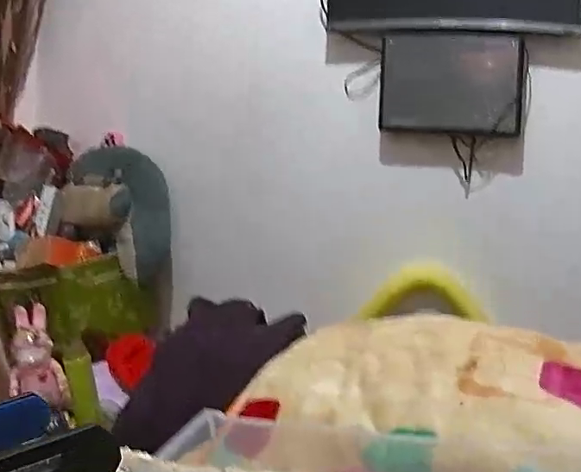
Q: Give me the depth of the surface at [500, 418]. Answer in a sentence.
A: The range from the camera to the surface at [500, 418] is 59.9 cm.
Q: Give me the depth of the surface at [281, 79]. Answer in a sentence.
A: The range from the camera to the surface at [281, 79] is 166.6 cm.
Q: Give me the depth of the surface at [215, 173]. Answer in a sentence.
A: The range from the camera to the surface at [215, 173] is 180.3 cm.
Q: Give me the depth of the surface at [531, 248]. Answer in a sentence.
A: The range from the camera to the surface at [531, 248] is 142.2 cm.
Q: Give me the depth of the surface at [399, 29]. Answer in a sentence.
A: The range from the camera to the surface at [399, 29] is 144.5 cm.
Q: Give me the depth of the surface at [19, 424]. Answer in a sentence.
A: The range from the camera to the surface at [19, 424] is 18.8 cm.
